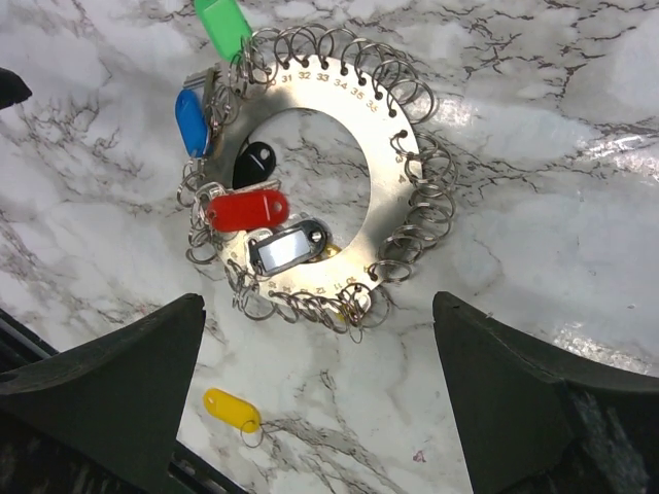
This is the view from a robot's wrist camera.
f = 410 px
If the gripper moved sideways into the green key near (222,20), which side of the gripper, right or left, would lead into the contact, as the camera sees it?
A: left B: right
A: left
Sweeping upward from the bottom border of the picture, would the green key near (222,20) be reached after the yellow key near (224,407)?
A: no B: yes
B: yes
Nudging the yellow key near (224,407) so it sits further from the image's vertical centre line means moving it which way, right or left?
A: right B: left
B: left
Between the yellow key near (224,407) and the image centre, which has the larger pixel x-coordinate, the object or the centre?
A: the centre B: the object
A: the centre
